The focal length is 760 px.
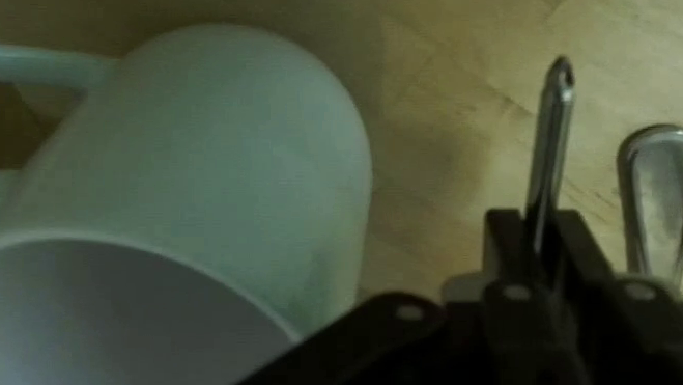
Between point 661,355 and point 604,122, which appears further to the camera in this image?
point 604,122

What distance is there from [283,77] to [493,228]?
0.066 meters

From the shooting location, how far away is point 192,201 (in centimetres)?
14.4

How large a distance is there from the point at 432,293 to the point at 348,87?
88mm

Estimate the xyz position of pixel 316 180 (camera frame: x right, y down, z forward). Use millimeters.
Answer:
(-5, -3, 171)

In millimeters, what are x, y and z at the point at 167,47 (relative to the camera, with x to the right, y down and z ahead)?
(-43, -36, 191)

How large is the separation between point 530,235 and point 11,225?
0.321ft

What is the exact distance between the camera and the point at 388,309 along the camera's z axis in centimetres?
12.0

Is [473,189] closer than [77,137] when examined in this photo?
No

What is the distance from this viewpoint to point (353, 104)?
22.4 centimetres

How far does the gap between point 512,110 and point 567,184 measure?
32mm

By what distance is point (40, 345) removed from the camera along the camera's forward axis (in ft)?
0.588

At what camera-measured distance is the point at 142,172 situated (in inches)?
5.77

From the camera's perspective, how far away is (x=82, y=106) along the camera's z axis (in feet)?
0.572

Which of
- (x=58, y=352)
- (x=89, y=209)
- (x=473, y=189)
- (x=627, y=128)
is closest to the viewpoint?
(x=89, y=209)

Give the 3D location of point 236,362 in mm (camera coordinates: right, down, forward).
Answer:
(-26, 43, 196)

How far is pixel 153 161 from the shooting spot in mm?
150

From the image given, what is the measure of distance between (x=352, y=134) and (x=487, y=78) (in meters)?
0.043

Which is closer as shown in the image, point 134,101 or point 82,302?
point 134,101

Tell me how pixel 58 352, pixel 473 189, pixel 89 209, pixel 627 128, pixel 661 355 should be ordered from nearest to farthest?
pixel 661 355
pixel 89 209
pixel 58 352
pixel 627 128
pixel 473 189

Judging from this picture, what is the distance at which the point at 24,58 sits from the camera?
0.186 metres

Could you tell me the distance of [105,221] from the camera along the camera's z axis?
136 mm

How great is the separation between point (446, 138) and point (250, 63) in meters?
0.068
